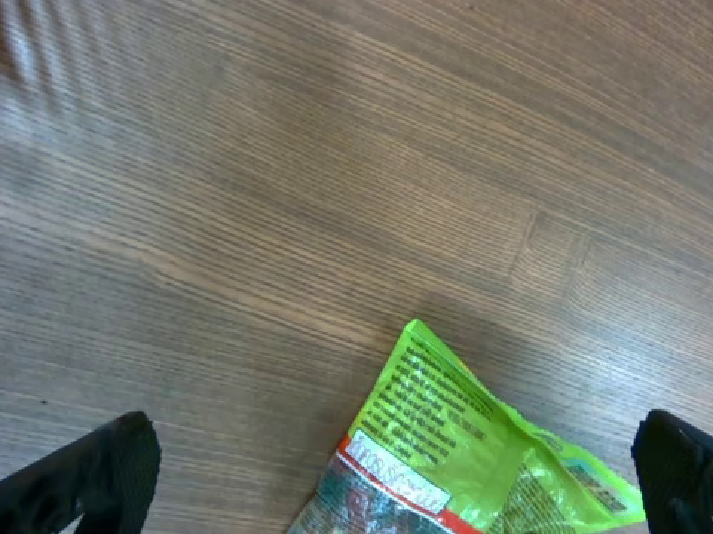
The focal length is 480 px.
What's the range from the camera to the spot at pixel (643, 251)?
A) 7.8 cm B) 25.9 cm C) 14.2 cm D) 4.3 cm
B
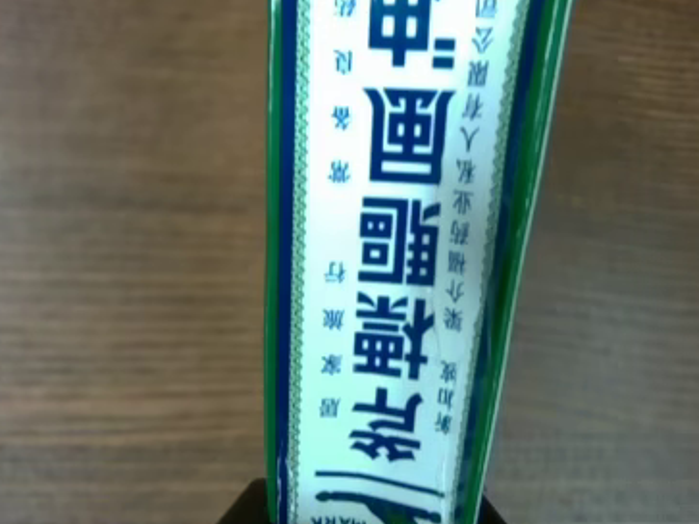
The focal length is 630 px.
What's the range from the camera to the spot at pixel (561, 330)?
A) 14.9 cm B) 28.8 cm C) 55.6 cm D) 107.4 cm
A
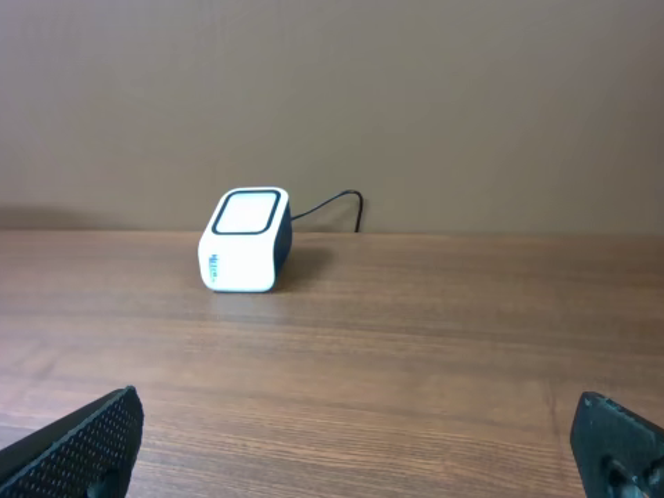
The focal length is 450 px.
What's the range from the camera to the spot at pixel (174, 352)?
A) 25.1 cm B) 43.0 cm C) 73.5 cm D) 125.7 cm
B
